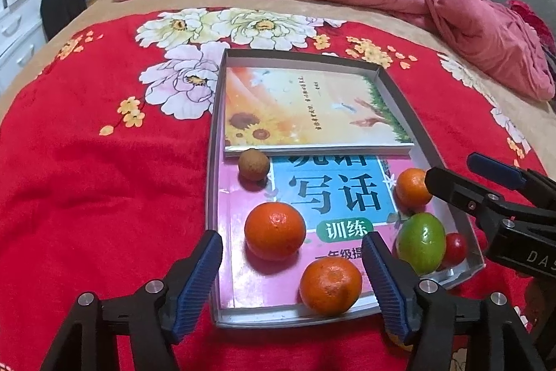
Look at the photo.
- spatial distance the shallow grey tray at (212, 175) to the green fruit at (420, 242): 17 cm.
- breadth of the small brown fruit at (253, 164): 3 cm.
- measured distance the small brown fruit at (253, 164) to the red tomato at (455, 247): 18 cm.
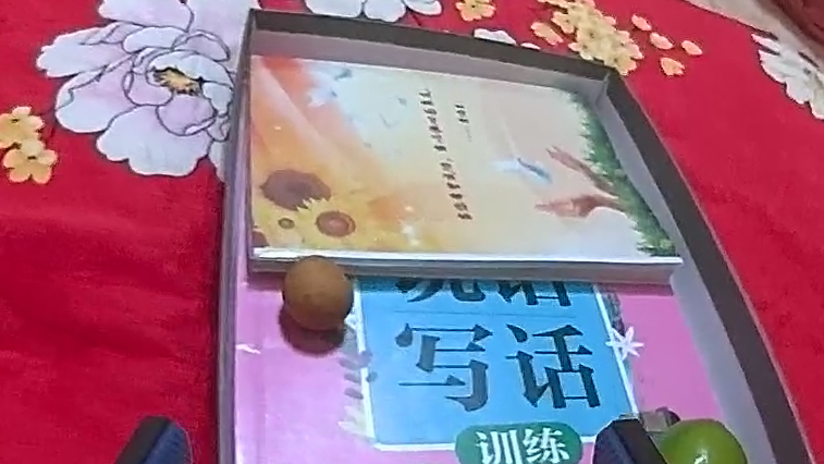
- spatial distance the small brown fruit at (317, 304) to the shallow grey tray at (739, 313): 19 cm.
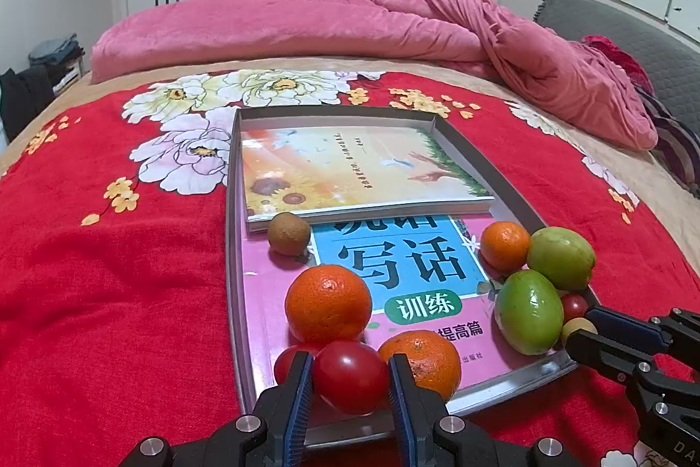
- spatial distance the pink quilt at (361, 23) to the brown fruit at (287, 234): 62 cm.
